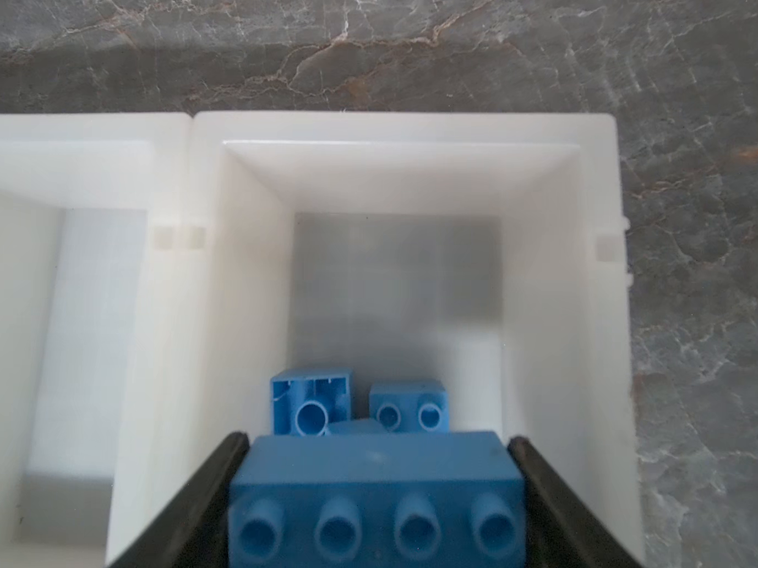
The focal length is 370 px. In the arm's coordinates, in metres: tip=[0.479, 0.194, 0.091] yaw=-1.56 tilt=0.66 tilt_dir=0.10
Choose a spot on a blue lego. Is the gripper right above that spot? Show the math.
Blue lego: pixel (375, 500)
Where the gripper would land: (374, 451)
Gap right in the picture ~ 0.002 m
Gap up in the picture ~ 0.001 m
Picture right, in the arm's axes = (cos(yaw), sin(yaw)) = (cos(-1.56), sin(-1.56)) = (0.011, -1.000)
Picture up, in the arm's axes = (-sin(yaw), cos(yaw)) = (1.000, 0.011)
Move = gap right * picture right + gap up * picture up = 0.002 * (0.011, -1.000) + 0.001 * (1.000, 0.011) = (0.001, -0.002) m
Goal = tip + move = (0.479, 0.194) + (0.001, -0.002) = (0.480, 0.192) m
Length of the move = sqrt(0.001**2 + (-0.002)**2) = 0.002 m
Lined up (within 0.02 m)? 0.002 < 0.02, so yes
